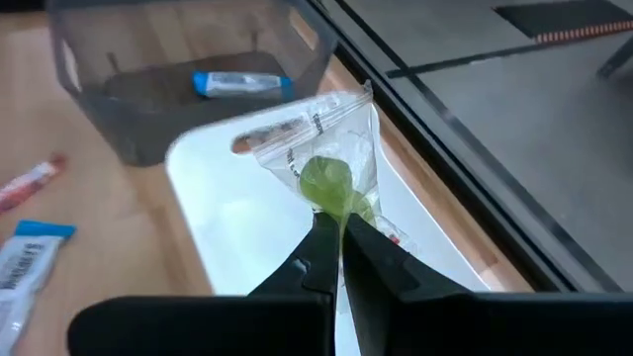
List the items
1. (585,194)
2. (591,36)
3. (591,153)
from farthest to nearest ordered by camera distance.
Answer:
(591,36)
(591,153)
(585,194)

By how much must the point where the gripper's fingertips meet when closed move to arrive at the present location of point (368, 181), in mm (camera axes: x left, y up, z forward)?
(-8, 17, 4)

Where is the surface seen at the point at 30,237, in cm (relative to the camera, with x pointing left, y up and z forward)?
(18.4, -4.0, 20.7)

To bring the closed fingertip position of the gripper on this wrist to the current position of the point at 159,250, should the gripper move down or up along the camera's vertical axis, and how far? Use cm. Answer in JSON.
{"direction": "down", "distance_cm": 3.3}

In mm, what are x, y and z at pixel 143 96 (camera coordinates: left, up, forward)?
(162, 76, 304)

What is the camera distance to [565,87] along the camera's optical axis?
204.5 centimetres

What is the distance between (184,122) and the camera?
0.780 ft

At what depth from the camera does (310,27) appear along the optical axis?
0.961ft

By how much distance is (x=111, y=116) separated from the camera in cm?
21.0

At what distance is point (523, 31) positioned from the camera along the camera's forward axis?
2.383 metres

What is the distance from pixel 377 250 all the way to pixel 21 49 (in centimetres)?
41.5

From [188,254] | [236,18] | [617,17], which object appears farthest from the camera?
[617,17]

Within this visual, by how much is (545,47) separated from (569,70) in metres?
0.262

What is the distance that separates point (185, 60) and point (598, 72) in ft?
9.455

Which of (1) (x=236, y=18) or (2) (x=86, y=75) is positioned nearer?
(2) (x=86, y=75)

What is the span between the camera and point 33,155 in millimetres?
250

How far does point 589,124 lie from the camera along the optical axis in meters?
1.847

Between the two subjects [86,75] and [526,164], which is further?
[526,164]

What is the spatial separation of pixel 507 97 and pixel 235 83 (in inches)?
79.80

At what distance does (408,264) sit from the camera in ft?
0.230

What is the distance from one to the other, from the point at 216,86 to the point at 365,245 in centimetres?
27.0

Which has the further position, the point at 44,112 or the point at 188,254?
the point at 44,112

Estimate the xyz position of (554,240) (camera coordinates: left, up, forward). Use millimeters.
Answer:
(-1014, -273, 1348)

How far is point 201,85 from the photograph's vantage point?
1.007 feet

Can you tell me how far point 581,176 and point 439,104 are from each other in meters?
0.775

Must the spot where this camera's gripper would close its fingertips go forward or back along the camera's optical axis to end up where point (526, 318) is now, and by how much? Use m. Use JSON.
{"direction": "back", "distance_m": 0.074}

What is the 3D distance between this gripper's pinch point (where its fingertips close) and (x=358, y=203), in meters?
0.011
